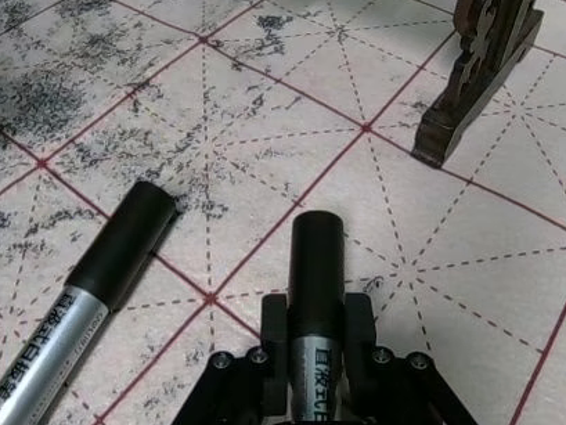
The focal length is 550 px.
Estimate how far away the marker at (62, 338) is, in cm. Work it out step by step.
Physical size ≈ 1.7 cm
Endpoints: (40, 322), (84, 353)
Size in pixels = √((84 − 40)² + (353 − 322)²) = 54 px
Distance from the camera = focal length × physical size ÷ size in pixels = 550 × 1.7 ÷ 54 = 17.3 cm
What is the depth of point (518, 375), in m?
0.17
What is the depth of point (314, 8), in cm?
30.5
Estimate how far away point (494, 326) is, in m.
0.18
